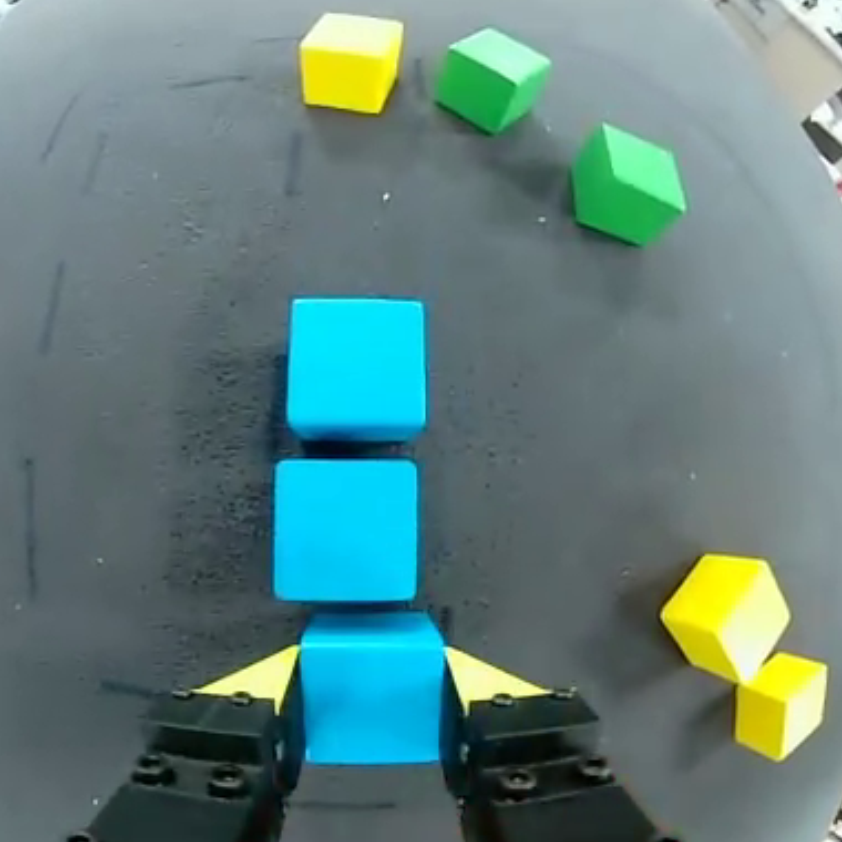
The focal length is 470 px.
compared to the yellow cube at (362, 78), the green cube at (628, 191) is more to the right in this shot.
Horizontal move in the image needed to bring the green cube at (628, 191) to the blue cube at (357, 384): left.
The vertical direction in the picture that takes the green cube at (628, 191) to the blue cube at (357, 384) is down.
